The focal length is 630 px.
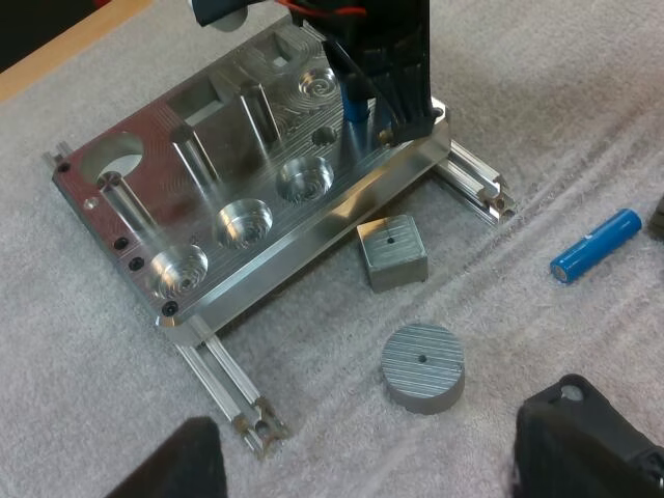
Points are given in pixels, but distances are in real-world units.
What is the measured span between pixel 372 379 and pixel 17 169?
0.39 metres

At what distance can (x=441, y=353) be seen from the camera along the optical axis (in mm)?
379

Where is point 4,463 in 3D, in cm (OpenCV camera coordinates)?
(-22.5, 13.4, 42.0)

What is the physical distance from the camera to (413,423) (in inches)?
15.27

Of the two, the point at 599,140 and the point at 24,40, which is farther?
the point at 24,40

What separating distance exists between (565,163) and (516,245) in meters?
0.08

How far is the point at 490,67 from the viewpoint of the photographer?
0.54 m

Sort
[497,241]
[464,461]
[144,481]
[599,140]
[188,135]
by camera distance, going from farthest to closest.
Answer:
[599,140]
[497,241]
[188,135]
[464,461]
[144,481]

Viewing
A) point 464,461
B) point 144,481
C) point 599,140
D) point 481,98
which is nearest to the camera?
point 144,481

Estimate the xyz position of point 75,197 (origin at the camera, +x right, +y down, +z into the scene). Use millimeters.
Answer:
(-194, -46, 459)

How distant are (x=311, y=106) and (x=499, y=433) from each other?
26.2 centimetres

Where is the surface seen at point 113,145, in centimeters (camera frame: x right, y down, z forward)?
(-17.9, -8.9, 49.2)

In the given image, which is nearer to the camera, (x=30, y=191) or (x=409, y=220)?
(x=409, y=220)

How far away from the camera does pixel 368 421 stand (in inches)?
15.49

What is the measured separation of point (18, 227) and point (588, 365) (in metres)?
0.46

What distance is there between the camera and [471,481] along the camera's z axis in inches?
14.37

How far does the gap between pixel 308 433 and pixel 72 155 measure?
27.8 cm

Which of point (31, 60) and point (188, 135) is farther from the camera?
point (31, 60)

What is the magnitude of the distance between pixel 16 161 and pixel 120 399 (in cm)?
27.7

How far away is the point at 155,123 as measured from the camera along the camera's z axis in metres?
0.48

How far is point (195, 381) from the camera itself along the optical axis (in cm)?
42.9

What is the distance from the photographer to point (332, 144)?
44.4cm

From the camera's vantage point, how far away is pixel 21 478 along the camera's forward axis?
413mm
